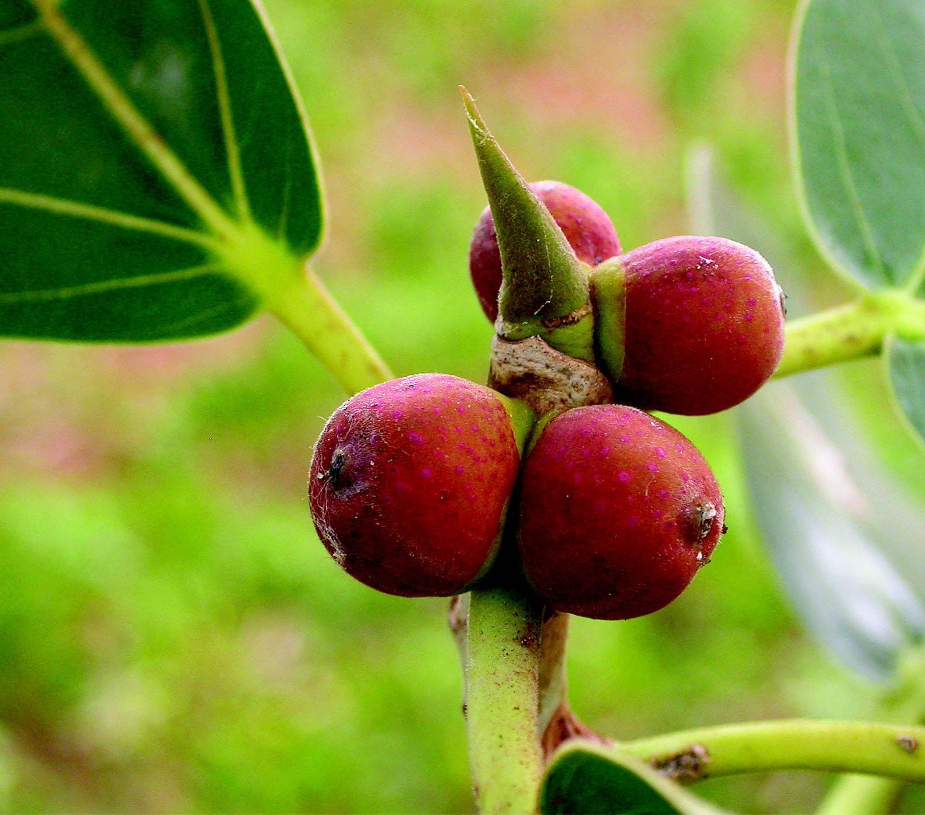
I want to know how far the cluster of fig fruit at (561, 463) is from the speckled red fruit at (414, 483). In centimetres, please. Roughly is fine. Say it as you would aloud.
one centimetre
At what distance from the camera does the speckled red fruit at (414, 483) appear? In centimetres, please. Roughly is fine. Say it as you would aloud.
twelve centimetres
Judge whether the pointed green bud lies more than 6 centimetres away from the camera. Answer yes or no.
yes
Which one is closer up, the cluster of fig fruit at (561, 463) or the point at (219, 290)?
the cluster of fig fruit at (561, 463)
